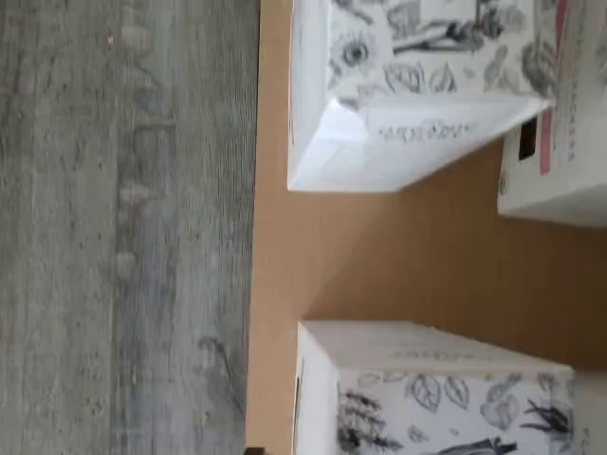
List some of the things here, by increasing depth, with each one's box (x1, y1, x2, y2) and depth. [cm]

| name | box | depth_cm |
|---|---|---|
| white box | [293, 321, 573, 455] | 14.6 |
| white box | [287, 0, 557, 191] | 15.0 |
| white box | [498, 0, 607, 227] | 27.7 |

